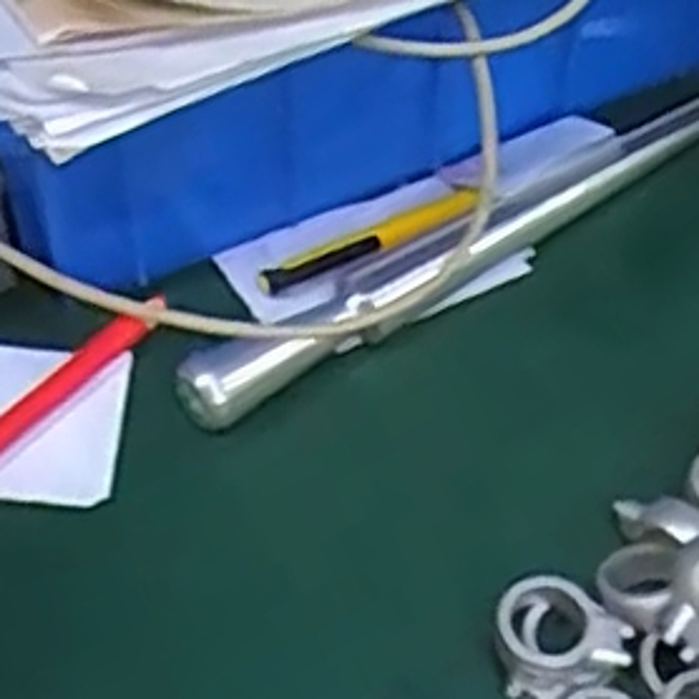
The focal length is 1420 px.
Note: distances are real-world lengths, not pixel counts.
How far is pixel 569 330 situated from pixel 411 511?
0.087 m

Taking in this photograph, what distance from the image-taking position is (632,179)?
0.488 metres

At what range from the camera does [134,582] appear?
0.398 meters

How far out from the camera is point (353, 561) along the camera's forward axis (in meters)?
0.402

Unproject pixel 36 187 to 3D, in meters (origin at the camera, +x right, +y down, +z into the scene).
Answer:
(-0.092, -0.048, 0.417)

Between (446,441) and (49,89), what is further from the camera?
(446,441)

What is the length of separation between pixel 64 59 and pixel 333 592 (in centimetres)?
16.0

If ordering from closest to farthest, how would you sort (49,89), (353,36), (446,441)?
(49,89), (353,36), (446,441)

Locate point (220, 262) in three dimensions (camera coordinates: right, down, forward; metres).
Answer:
(-0.044, -0.029, 0.480)

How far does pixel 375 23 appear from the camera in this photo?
0.392 meters

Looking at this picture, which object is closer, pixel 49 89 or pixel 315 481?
pixel 49 89

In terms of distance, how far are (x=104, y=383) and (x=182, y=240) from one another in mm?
53

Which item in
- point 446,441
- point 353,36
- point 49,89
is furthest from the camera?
point 446,441

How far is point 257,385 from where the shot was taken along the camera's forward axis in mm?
425

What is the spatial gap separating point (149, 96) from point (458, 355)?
0.145 meters

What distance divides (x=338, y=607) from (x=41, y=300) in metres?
0.148

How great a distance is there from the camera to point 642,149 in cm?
48.8

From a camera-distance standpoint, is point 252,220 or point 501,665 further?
point 252,220

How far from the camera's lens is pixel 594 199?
481 millimetres

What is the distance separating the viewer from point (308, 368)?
0.432 m

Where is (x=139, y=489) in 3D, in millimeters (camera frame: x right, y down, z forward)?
(-61, 40, 419)

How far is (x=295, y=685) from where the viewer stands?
0.377m

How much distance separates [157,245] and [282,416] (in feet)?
0.224
